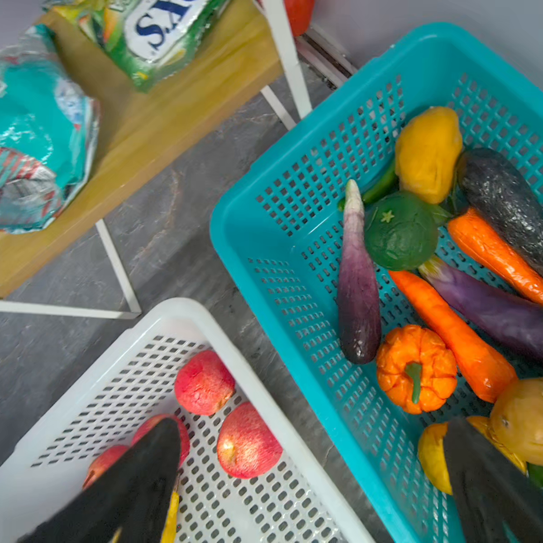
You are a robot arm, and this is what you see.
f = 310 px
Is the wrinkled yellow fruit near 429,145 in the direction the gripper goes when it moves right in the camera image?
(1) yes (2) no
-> (1)
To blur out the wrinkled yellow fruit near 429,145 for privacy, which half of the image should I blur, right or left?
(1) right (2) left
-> (1)
